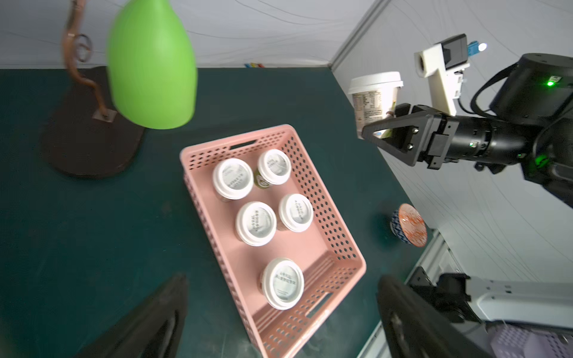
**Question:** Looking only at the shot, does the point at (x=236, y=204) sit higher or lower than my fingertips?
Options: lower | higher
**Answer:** higher

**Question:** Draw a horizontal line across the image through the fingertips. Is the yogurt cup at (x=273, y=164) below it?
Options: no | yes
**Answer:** no

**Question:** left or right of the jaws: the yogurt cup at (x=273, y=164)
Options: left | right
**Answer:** left

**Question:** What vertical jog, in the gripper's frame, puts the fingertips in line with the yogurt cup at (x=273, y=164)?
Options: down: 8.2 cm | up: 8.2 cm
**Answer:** down: 8.2 cm

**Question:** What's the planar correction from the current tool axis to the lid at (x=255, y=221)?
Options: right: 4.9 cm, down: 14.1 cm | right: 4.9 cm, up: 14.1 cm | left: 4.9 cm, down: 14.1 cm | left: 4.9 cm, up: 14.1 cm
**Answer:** left: 4.9 cm, down: 14.1 cm

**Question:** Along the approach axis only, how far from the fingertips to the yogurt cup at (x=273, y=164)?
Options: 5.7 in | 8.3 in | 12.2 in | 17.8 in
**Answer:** 12.2 in

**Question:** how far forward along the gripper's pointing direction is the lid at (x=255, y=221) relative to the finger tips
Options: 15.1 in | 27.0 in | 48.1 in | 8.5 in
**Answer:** 8.5 in

